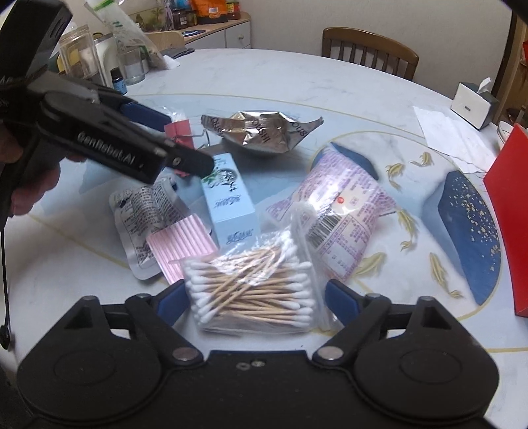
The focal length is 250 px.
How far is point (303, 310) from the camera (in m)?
0.14
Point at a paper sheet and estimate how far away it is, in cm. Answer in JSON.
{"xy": [453, 137], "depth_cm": 29.0}
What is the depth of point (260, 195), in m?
0.22
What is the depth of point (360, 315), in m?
0.08
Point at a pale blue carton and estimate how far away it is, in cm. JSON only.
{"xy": [231, 209], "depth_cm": 16.6}
